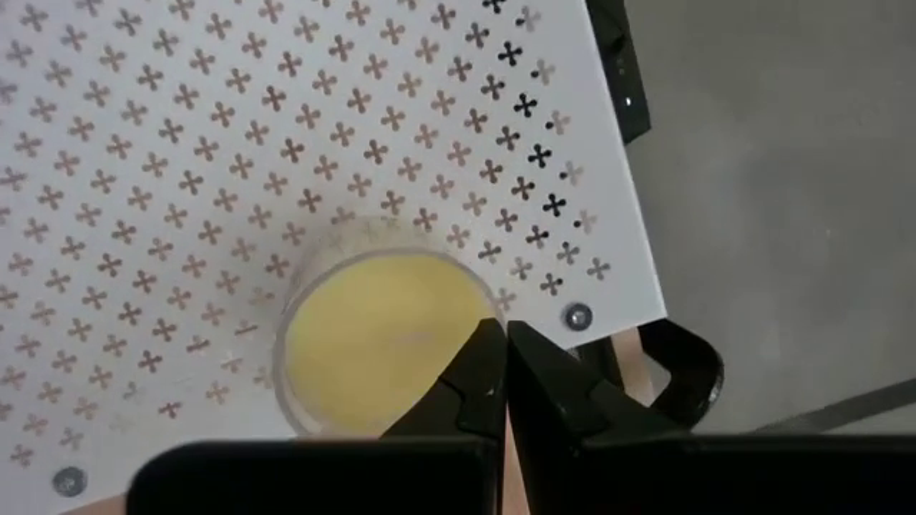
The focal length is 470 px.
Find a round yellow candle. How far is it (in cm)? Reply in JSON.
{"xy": [387, 321], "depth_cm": 11.8}
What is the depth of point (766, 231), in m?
1.22
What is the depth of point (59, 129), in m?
0.13
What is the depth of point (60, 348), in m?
0.14
